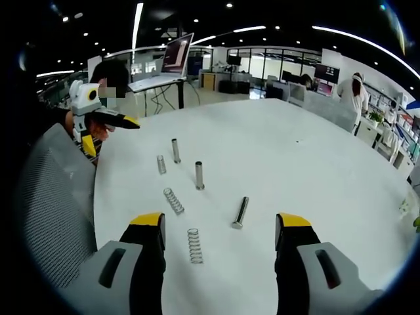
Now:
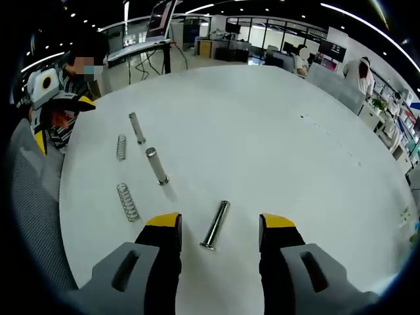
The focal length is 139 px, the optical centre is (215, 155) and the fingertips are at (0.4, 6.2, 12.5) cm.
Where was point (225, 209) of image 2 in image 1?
[246, 201]
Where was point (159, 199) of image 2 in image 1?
[199, 199]
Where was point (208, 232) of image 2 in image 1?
[236, 215]
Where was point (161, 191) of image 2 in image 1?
[199, 194]
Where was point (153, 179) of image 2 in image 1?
[191, 186]
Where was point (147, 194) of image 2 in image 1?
[188, 196]
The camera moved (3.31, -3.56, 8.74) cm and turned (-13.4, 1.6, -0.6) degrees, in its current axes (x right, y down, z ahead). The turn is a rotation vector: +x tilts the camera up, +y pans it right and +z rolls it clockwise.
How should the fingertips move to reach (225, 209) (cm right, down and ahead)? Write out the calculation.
In image 1: (246, 201)
Lens distortion: small
With the camera's turn undone = (246, 201) rotated by (13.4, -1.6, 0.6) degrees = (240, 167)
Disparity in y = 167 - 209 = -42 px
Pixels from centre = 167 - 155 = 12 px
Depth = (focal length · move down - pixels from centre · move ahead) / disparity = (139 · (-3.56) - 12 · 8.74) / (-42) = (-494.84 - 104.88) / (-42) = -599.72 / (-42) = 14.3 cm
Right of the camera ≈ 1.1 cm
Down from the camera ≈ 5.9 cm
From the fingertips = (right, down, depth) - fingertips = (1.1, 5.9, 14.3) - (0.4, 6.2, 12.5) = (0.7, -0.3, 1.8) cm
Is that point where the fingertips would close? no
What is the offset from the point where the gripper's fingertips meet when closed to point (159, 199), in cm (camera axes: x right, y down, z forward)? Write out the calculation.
In image 1: (199, 199)
Lens distortion: too large to triangulate
Depth by eye ≈ 15.5 cm
Right of the camera ≈ -6.8 cm
Down from the camera ≈ 5.4 cm
From the fingertips = (right, down, depth) - fingertips = (-6.8, 5.4, 15.5) - (0.4, 6.2, 12.5) = (-7.2, -0.8, 3.0) cm
Is that point where the fingertips would close? no
